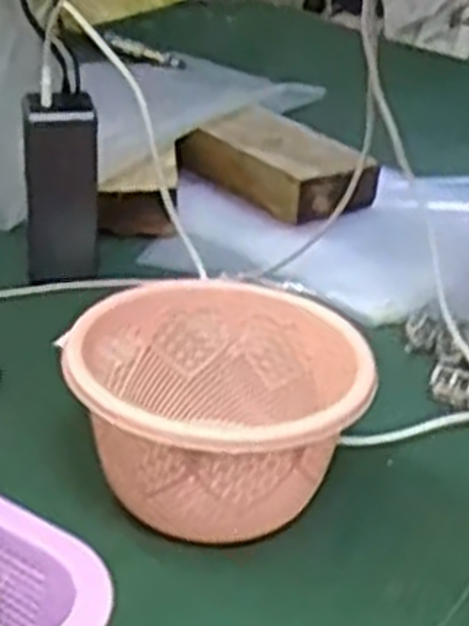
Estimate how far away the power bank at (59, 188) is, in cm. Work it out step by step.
Edges: (59, 92), (63, 280)
Physical size ≈ 13.4 cm
Apparent size = √((63 − 59)² + (280 − 92)²) = 188 px
Focal length ≈ 1070 px
Depth = focal length × physical size ÷ apparent size = 1070 × 13.4 ÷ 188 = 76.3 cm
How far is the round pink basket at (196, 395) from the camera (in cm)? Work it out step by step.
Edges: (60, 373), (377, 373)
Physical size ≈ 16.4 cm
Apparent size = 377 − 60 = 317 px
Depth = focal length × physical size ÷ apparent size = 1070 × 16.4 ÷ 317 = 55.4 cm
